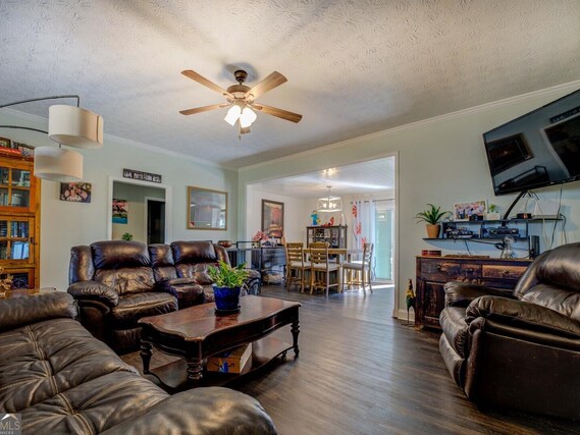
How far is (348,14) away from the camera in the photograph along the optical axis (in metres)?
1.99

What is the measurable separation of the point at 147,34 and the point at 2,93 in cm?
224

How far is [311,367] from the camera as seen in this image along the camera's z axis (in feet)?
7.77

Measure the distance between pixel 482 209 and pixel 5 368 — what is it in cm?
413

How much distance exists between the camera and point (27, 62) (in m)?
2.50

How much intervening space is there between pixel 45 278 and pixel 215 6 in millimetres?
3886

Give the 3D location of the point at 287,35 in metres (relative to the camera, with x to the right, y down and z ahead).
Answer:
(-0.02, -1.37, 2.18)

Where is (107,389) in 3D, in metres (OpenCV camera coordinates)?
(-0.72, 0.68, 1.13)

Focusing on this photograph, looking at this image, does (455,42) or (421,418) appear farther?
(455,42)

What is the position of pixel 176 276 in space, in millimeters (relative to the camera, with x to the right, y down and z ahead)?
(-1449, 755, 3675)

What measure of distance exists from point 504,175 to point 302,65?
2.36m

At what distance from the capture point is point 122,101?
3.23m

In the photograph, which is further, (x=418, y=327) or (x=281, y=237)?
(x=281, y=237)

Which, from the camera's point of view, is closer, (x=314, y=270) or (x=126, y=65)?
(x=126, y=65)

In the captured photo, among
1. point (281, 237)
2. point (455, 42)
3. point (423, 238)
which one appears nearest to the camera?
point (455, 42)

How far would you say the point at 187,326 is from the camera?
6.29ft

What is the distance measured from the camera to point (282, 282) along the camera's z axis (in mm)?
7037

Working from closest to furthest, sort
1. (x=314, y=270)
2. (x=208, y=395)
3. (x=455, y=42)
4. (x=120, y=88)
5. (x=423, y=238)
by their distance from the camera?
1. (x=208, y=395)
2. (x=455, y=42)
3. (x=120, y=88)
4. (x=423, y=238)
5. (x=314, y=270)

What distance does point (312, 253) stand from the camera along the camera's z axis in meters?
5.76

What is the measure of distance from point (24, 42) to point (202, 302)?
2768 millimetres

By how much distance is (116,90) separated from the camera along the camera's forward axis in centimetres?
297

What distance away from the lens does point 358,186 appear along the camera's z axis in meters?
7.22

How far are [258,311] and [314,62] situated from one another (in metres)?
2.15
